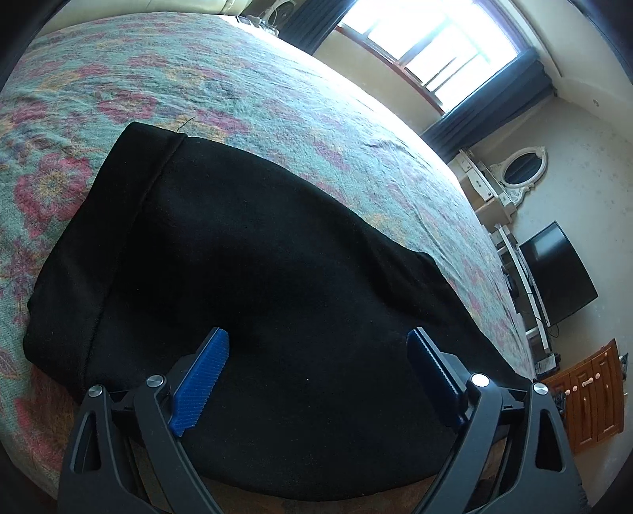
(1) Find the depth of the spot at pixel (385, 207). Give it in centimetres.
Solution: 33.1 cm
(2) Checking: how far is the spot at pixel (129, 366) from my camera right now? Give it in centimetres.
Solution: 7.5 cm
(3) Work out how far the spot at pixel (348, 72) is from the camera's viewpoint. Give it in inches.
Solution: 86.7 in
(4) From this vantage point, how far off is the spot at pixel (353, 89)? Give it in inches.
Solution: 35.9 in
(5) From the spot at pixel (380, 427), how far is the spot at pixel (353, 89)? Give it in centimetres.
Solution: 122.3 cm
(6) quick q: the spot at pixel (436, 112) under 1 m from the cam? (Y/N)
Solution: N
